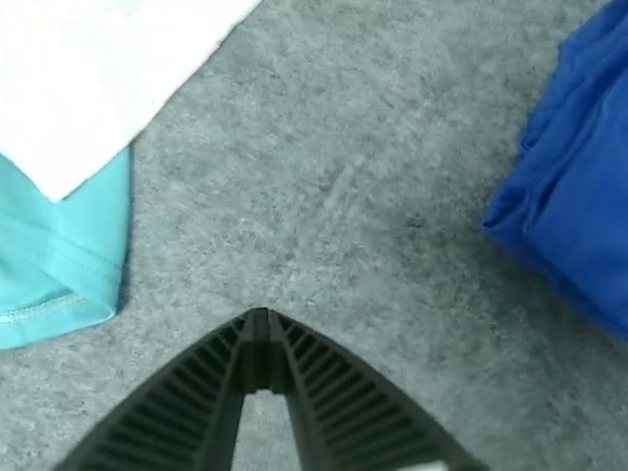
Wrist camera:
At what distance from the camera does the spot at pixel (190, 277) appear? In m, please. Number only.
0.242

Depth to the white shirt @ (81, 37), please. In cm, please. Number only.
22.3

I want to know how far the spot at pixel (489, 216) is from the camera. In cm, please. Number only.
24.5

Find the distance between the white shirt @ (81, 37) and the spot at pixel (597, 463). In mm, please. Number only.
307

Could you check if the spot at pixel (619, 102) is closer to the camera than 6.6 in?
no

